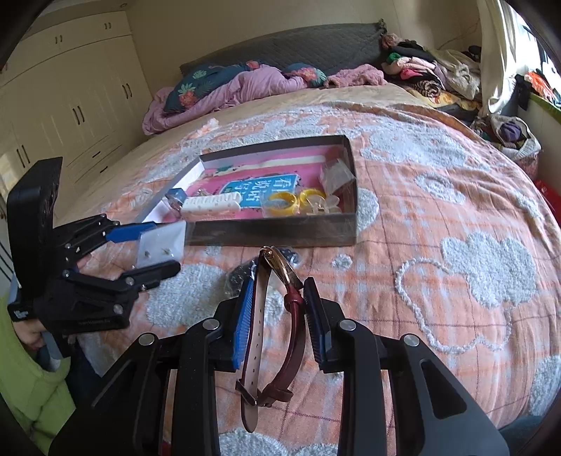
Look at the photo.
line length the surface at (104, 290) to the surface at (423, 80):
175.1 centimeters
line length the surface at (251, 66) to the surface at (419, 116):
158.7 centimeters
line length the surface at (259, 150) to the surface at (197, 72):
149.4 centimeters
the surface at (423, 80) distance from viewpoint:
94.4 centimeters
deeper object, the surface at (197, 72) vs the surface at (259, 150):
the surface at (197, 72)
